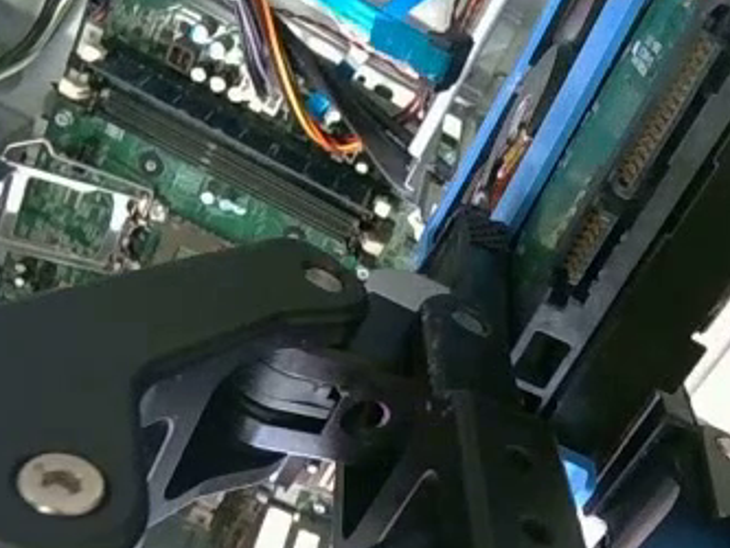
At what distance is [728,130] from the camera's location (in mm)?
113

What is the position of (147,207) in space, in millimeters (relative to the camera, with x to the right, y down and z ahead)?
(-104, -32, 448)

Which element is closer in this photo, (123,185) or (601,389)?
(601,389)

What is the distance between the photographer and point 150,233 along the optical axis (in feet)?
1.50

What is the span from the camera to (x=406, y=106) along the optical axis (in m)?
0.36

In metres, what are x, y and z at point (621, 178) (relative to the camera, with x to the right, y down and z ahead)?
(0.037, -0.014, 0.122)

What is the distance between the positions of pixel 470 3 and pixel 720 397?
278 millimetres

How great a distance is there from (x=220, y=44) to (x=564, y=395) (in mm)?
314

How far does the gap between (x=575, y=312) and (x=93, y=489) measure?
0.08 meters

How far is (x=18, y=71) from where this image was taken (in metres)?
0.44

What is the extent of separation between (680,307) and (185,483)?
2.86 inches

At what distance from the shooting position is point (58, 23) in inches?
16.40

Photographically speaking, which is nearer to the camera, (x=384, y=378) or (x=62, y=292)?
(x=62, y=292)

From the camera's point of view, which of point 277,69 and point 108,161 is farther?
point 108,161

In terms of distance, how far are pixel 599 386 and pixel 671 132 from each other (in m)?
0.04

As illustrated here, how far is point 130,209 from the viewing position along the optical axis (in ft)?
1.47

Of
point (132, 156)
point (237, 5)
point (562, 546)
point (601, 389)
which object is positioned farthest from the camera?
point (132, 156)

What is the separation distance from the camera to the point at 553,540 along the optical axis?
0.08m

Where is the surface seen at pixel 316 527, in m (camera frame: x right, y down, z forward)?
(-0.029, 0.153, 0.524)

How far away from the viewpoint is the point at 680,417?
12.2cm

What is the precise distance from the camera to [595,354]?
0.13 m

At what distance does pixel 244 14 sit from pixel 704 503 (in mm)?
287

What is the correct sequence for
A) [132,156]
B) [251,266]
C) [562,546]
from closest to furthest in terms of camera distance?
[562,546], [251,266], [132,156]
